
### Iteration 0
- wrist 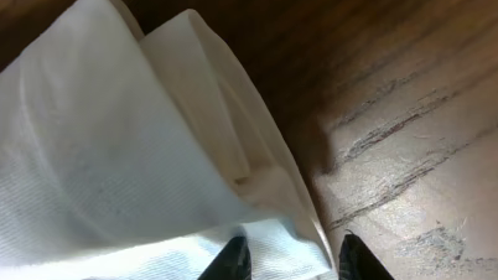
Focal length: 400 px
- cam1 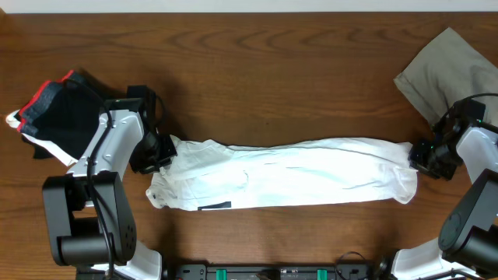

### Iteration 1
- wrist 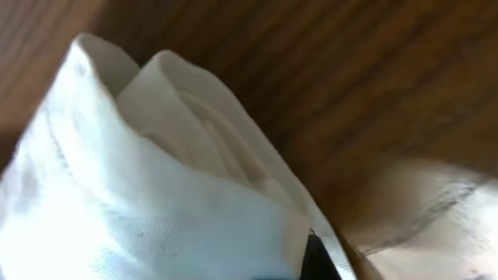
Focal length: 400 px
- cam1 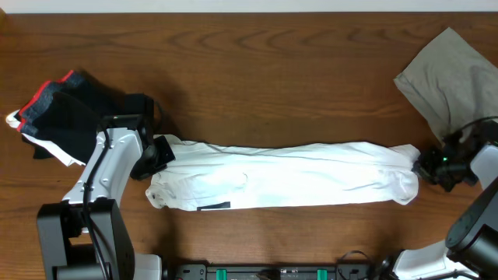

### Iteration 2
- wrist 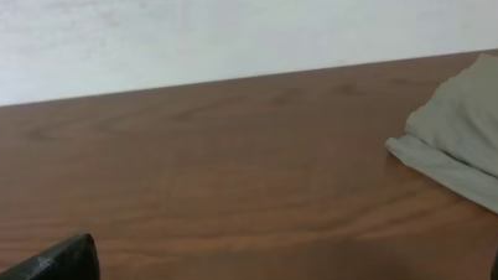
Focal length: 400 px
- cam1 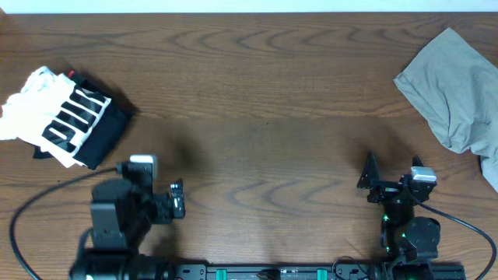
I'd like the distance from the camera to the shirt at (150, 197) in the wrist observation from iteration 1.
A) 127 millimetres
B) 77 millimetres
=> B) 77 millimetres
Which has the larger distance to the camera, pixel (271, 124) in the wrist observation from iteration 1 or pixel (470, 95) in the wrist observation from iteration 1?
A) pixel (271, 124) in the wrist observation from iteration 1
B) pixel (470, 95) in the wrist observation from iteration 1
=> A) pixel (271, 124) in the wrist observation from iteration 1
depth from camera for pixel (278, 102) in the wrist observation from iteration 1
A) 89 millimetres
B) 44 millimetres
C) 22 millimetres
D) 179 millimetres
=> A) 89 millimetres
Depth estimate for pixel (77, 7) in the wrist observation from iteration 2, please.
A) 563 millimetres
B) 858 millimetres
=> A) 563 millimetres
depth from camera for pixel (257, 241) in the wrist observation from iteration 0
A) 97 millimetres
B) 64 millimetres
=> A) 97 millimetres
